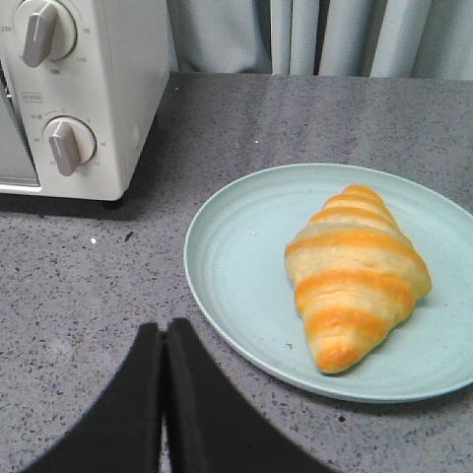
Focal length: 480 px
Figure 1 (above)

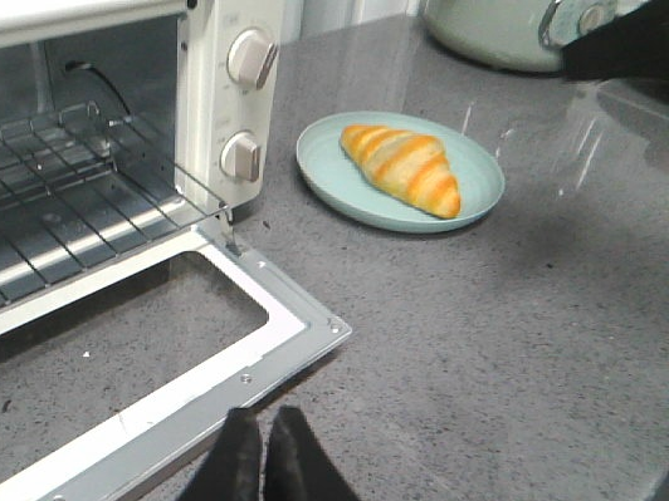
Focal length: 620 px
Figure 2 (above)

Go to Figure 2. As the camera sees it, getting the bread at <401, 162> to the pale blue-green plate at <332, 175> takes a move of 6 centimetres left, 1 centimetre down and 3 centimetres forward.
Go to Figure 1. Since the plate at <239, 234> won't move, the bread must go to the left in the image to meet it.
